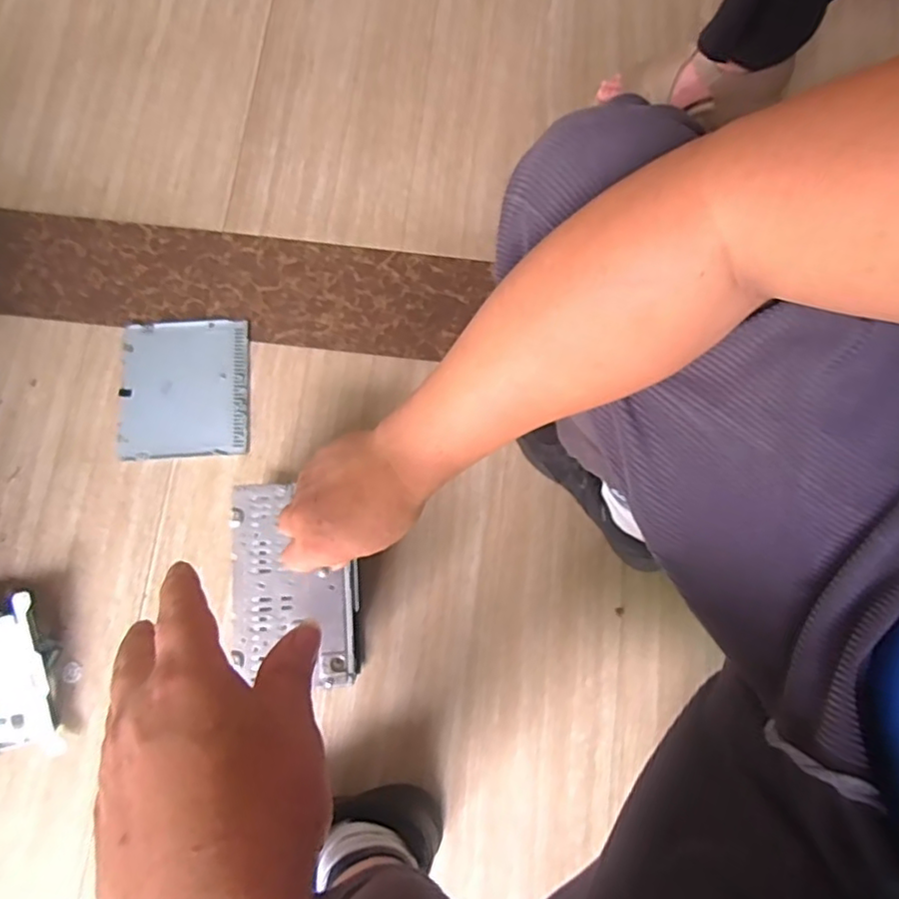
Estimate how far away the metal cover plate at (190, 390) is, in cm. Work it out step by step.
Edges: (184, 320), (184, 457)
Real span ≈ 17.3 cm
Span in pixels = 457 - 320 = 137 px
Focal length ≈ 610 px
Distance from the camera = focal length * real span / span in pixels = 610 * 17.3 / 137 = 77.0 cm
